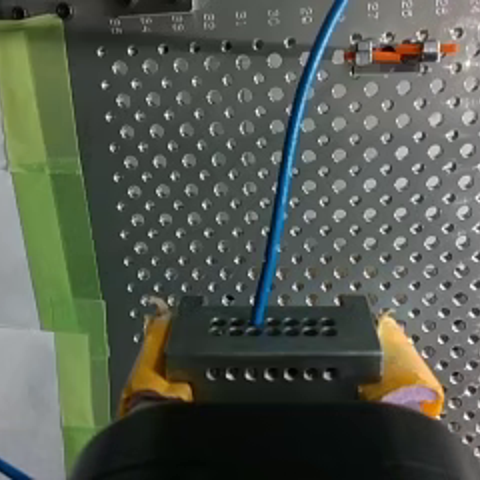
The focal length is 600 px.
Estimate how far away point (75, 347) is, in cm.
45.4
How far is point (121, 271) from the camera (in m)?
0.431
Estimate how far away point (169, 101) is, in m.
0.391
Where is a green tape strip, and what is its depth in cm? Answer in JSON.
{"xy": [29, 41], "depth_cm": 38.9}
